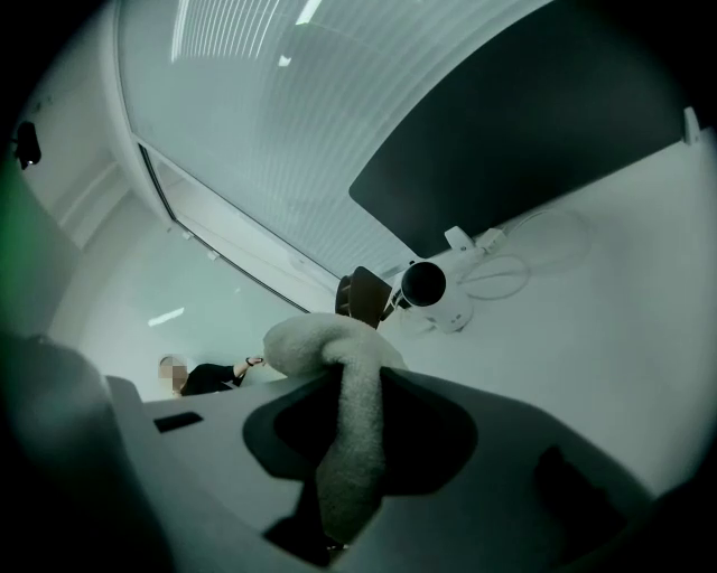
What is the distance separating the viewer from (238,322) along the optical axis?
3.946ft

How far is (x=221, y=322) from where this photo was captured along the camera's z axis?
3.723 feet

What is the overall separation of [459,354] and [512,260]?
0.544 feet

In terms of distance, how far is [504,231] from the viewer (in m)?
0.241

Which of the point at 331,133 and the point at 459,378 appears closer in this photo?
the point at 459,378

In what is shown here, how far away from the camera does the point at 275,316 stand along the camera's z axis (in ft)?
4.479

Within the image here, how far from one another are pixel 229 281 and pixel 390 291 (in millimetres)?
1393

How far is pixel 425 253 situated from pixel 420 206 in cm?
12.0

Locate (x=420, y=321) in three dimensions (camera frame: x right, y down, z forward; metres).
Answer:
(0.113, 0.069, 0.313)

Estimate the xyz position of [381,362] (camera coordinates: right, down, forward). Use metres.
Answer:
(0.013, 0.050, 0.105)

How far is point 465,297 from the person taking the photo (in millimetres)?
230

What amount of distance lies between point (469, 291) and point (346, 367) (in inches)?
9.78

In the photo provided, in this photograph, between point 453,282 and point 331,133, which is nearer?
point 453,282

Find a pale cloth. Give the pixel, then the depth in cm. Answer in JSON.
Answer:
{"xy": [350, 425], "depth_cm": 8.2}

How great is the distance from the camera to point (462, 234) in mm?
292

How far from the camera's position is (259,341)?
1.272 m

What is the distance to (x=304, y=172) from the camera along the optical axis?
36.8cm
